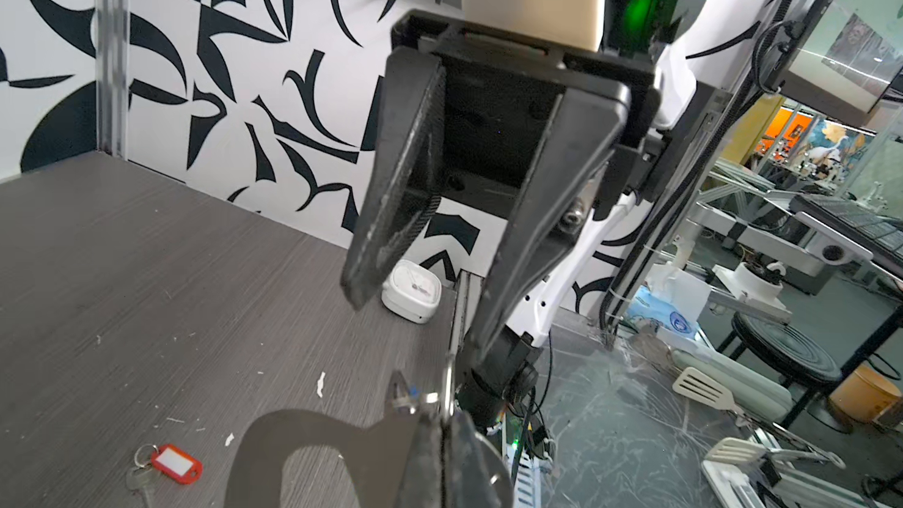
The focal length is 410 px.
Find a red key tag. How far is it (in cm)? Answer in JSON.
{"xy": [171, 461], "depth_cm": 37.8}
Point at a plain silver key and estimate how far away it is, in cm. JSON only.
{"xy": [138, 479], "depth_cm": 36.0}
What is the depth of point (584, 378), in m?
0.668
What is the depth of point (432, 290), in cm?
67.8
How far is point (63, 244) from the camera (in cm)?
55.4
